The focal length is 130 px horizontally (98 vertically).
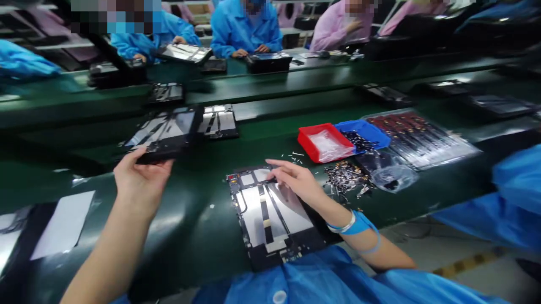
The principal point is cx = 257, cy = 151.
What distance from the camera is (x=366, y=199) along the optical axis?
0.329 metres

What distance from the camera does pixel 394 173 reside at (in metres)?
0.314

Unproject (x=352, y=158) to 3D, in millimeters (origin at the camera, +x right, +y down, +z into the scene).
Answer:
(286, 29, 397)

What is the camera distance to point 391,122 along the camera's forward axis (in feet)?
1.498

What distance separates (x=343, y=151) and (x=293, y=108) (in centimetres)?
33.4

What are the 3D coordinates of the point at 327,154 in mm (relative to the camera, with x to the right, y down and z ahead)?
(186, 12, 351)

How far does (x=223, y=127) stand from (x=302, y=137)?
27.2 cm

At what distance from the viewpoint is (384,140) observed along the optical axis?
38.6 centimetres

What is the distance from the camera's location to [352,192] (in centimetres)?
33.8

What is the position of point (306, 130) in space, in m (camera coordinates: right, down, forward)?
(0.143, -0.079, 0.386)

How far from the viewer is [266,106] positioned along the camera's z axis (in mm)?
592

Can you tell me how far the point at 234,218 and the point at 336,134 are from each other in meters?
0.396

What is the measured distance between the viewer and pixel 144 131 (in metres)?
0.290

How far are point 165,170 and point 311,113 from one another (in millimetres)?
534

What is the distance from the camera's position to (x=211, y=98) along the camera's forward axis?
70.8 cm

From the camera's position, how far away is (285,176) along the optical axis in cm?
24.6

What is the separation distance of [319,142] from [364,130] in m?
0.165
